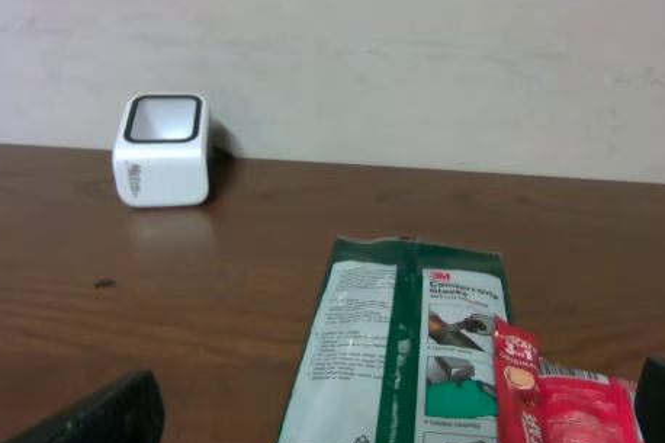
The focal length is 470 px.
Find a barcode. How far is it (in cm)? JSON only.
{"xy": [551, 371], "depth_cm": 28.1}
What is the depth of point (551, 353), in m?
0.35
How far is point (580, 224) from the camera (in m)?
0.52
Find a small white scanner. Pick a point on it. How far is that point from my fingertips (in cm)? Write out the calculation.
Where the fingertips would meet: pixel (389, 406), depth ≈ 9.5 cm
Small white scanner: pixel (160, 147), depth ≈ 45.9 cm
Forward = object depth - fingertip depth = 45.9 - 9.5 = 36.4 cm
Right of the fingertips ≈ -22.5 cm
Down from the fingertips ≈ -11.9 cm
Straight-line distance = √(forward² + right² + down²) = √(36.4² + (-22.5)² + (-11.9)²) = 44.4 cm
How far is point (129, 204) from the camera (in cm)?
47.3
